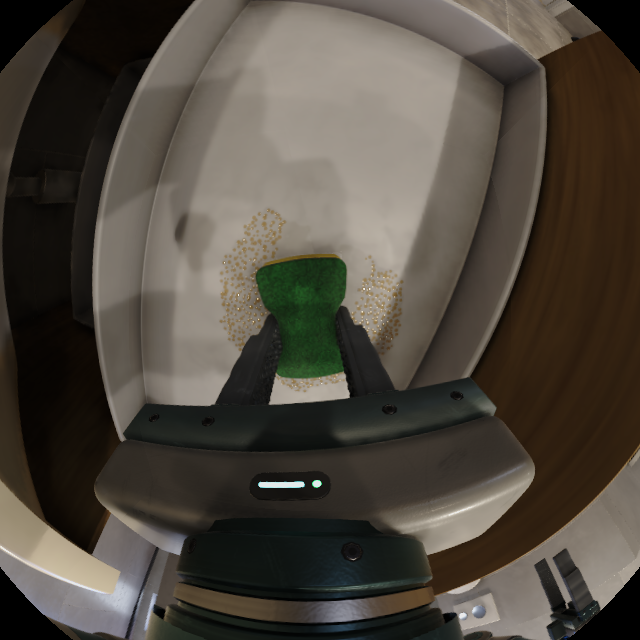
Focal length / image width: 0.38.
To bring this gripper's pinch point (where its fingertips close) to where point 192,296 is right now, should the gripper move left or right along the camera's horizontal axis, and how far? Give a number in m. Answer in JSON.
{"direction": "left", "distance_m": 0.108}

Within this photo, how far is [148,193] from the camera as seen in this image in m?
0.155

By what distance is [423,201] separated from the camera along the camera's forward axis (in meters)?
0.180

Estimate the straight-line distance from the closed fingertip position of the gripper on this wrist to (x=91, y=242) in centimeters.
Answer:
49.5

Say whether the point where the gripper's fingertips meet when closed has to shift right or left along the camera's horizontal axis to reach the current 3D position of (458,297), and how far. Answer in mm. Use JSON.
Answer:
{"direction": "right", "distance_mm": 138}

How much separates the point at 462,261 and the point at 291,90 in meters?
0.220

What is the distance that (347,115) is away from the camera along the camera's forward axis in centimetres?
15.2

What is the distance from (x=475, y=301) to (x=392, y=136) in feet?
0.513

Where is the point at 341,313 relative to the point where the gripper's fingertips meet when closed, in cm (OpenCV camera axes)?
(2.6, -0.7, -2.4)

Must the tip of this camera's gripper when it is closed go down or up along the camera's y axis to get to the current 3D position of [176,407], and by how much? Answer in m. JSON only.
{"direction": "down", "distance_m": 0.031}

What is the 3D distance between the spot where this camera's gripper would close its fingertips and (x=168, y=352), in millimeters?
155

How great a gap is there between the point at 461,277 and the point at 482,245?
1.48 inches

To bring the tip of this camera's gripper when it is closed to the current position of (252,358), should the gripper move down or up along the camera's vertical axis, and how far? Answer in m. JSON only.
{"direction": "down", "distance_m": 0.019}

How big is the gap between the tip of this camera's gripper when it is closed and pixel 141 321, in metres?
0.178

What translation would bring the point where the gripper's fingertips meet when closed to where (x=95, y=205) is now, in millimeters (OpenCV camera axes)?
(-432, -227, 87)

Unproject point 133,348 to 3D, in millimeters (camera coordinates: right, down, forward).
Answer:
(-196, 30, 203)

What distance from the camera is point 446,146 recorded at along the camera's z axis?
0.525ft

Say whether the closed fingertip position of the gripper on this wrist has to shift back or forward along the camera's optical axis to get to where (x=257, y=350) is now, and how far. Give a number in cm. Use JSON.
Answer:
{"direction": "back", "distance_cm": 6.9}

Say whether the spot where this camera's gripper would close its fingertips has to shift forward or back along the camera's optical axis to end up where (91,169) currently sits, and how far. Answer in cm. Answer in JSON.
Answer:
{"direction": "forward", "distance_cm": 3.3}

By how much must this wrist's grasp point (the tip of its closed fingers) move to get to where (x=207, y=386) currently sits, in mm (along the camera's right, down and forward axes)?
(-112, 70, 30)
